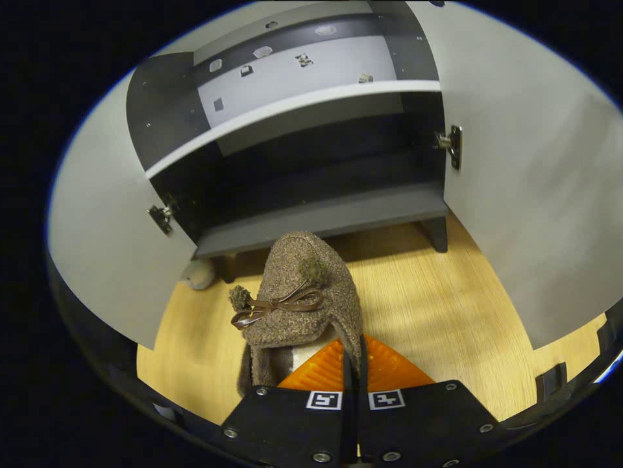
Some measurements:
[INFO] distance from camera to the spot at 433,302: 0.28 metres
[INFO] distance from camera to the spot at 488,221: 0.16 metres
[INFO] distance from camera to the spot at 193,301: 0.47 metres
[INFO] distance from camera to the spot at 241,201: 0.50 metres
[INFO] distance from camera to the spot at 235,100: 0.41 metres
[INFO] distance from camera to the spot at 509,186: 0.11 metres
